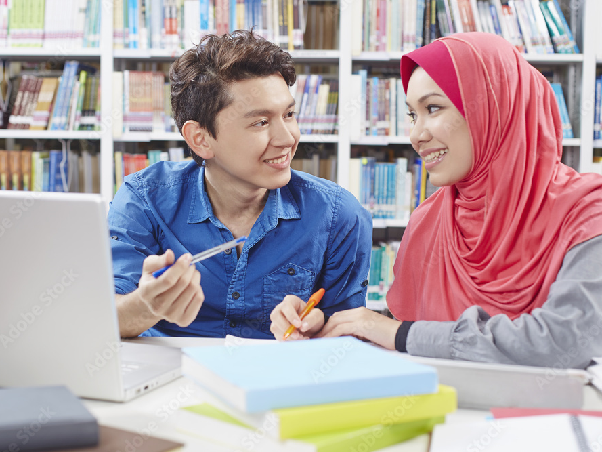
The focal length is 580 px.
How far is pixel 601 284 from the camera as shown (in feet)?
3.05

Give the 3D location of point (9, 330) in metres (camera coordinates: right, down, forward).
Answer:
(-0.37, 0.13, 0.74)

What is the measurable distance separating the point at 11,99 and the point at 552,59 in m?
2.44

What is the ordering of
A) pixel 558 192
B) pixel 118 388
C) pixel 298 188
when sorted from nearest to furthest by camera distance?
1. pixel 118 388
2. pixel 558 192
3. pixel 298 188

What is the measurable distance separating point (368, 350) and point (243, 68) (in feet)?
2.87

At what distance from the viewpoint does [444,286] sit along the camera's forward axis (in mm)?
1248

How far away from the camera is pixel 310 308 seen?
42.7 inches

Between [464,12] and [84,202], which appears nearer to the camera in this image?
[84,202]

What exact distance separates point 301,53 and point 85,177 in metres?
1.15

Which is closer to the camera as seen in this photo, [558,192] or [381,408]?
[381,408]

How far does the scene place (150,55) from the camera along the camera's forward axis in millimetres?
2558

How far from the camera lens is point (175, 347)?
3.31 ft

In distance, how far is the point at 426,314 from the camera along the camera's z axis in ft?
4.16

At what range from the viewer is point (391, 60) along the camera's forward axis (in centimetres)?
258

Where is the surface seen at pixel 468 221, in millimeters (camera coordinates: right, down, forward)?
(354, -10, 1233)

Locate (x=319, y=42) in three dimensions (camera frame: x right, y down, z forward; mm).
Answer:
(86, -830, 2632)

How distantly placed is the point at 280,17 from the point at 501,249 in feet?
5.79

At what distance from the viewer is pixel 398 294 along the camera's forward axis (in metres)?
1.35

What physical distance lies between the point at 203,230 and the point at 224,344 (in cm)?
44

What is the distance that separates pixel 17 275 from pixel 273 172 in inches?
29.5

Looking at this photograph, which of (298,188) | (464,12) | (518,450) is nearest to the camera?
(518,450)

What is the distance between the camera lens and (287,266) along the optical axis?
4.58ft

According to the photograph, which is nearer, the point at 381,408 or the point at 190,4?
the point at 381,408
